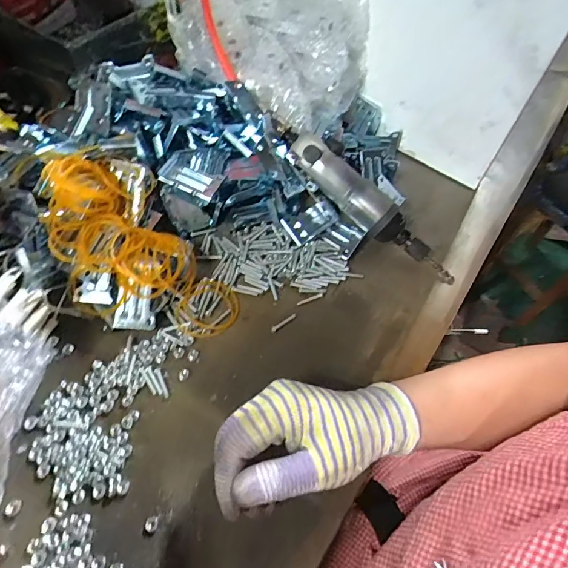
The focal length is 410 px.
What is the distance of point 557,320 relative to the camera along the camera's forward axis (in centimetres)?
117.5

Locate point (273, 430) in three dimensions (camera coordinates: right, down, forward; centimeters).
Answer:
(-0.7, 9.4, 26.4)

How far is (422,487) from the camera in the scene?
39.5 cm

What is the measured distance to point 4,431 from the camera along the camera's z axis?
1.051ft

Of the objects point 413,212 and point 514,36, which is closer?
point 514,36

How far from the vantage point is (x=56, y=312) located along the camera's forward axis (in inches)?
14.93

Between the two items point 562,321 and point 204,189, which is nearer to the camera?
point 204,189

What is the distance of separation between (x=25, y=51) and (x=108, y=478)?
0.458 metres

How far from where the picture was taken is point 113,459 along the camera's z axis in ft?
1.065

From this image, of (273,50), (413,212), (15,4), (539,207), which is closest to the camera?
(273,50)

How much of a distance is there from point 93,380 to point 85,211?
0.149 meters

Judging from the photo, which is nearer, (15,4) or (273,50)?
(273,50)

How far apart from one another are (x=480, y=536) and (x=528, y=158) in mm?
505

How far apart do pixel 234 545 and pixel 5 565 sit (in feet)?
0.513

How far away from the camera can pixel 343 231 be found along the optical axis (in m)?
0.454

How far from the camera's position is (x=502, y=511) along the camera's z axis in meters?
0.249

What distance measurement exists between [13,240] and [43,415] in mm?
176

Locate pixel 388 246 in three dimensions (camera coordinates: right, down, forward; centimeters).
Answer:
(11.1, -4.0, 44.1)

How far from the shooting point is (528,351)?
14.72 inches

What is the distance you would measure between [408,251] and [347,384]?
0.516ft

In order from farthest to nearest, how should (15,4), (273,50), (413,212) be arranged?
(15,4) → (413,212) → (273,50)

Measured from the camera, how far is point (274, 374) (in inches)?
14.72

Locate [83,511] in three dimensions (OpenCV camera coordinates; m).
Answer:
(-0.148, 0.167, 0.306)
